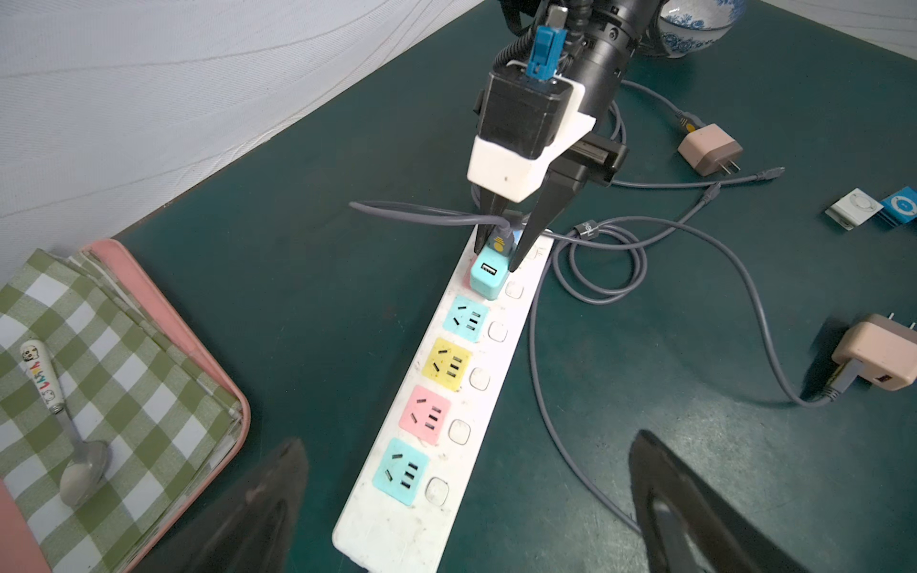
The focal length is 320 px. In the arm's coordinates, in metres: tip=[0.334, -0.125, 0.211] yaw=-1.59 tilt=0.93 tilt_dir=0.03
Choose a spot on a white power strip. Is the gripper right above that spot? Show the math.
White power strip: pixel (393, 528)
Where the gripper would land: (468, 451)
Offset right in the picture ≈ -0.055 m
Offset up in the picture ≈ -0.046 m
Picture right, in the arm's axes = (cos(yaw), sin(yaw)) = (cos(-1.59), sin(-1.59)) = (-0.019, -1.000)
Picture up, in the arm's axes = (-sin(yaw), cos(yaw)) = (1.000, -0.019)
Move = offset right * picture right + offset up * picture up = -0.055 * (-0.019, -1.000) + (-0.046) * (1.000, -0.019) = (-0.045, 0.056) m
Goal = tip + move = (0.334, -0.125) + (-0.045, 0.056) = (0.289, -0.069) m
Distance to move = sqrt((-0.045)^2 + 0.056^2) = 0.072 m
Lined up (within 0.02 m)? 0.072 >= 0.02, so no
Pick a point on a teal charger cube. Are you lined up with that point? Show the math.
Teal charger cube: pixel (492, 265)
Where the gripper would land: (468, 451)
Offset right in the picture ≈ 0.022 m
Offset up in the picture ≈ 0.123 m
Picture right, in the arm's axes = (cos(yaw), sin(yaw)) = (cos(-1.59), sin(-1.59)) = (-0.019, -1.000)
Picture up, in the arm's axes = (-sin(yaw), cos(yaw)) = (1.000, -0.019)
Move = offset right * picture right + offset up * picture up = 0.022 * (-0.019, -1.000) + 0.123 * (1.000, -0.019) = (0.123, -0.024) m
Goal = tip + move = (0.334, -0.125) + (0.123, -0.024) = (0.457, -0.149) m
Distance to move = sqrt(0.123^2 + (-0.024)^2) = 0.125 m
Lined up (within 0.02 m)? 0.125 >= 0.02, so no
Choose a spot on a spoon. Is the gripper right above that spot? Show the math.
Spoon: pixel (84, 470)
Where the gripper would land: (468, 451)
Offset right in the picture ≈ -0.324 m
Offset up in the picture ≈ -0.015 m
Picture right, in the arm's axes = (cos(yaw), sin(yaw)) = (cos(-1.59), sin(-1.59)) = (-0.019, -1.000)
Picture up, in the arm's axes = (-sin(yaw), cos(yaw)) = (1.000, -0.019)
Move = offset right * picture right + offset up * picture up = -0.324 * (-0.019, -1.000) + (-0.015) * (1.000, -0.019) = (-0.009, 0.324) m
Goal = tip + move = (0.334, -0.125) + (-0.009, 0.324) = (0.325, 0.199) m
Distance to move = sqrt((-0.009)^2 + 0.324^2) = 0.324 m
Lined up (within 0.02 m)? 0.324 >= 0.02, so no
